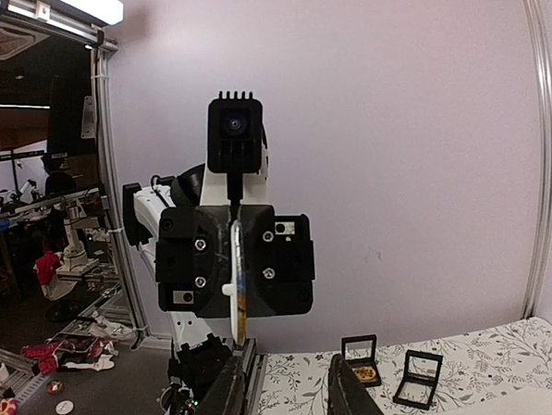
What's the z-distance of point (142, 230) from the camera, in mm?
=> Looks like 492 mm.
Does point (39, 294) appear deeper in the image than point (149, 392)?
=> yes
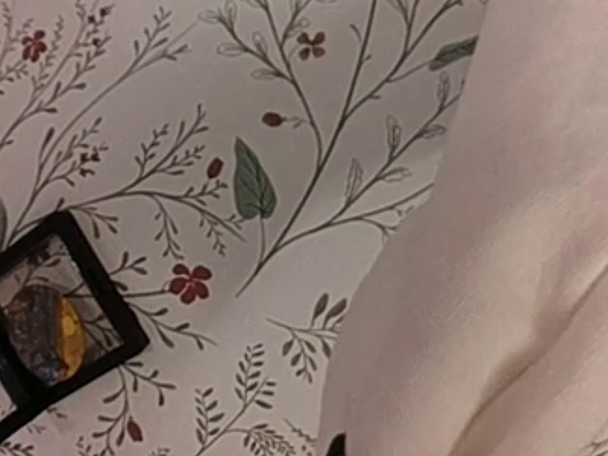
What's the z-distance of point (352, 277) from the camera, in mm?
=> Looks like 251 mm.
